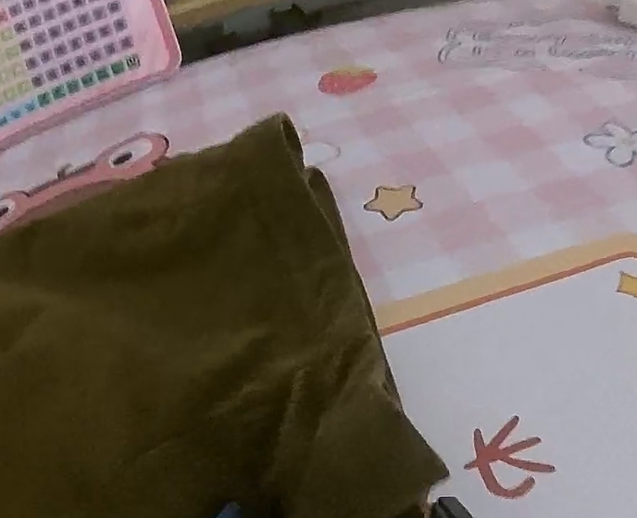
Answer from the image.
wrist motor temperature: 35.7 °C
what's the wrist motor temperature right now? the wrist motor is at 35.7 °c.
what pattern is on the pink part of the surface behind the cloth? pink and white checks
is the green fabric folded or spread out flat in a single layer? folded
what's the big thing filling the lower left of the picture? an olive green cloth
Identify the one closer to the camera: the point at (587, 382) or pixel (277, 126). The point at (587, 382)
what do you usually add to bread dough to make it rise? yeast
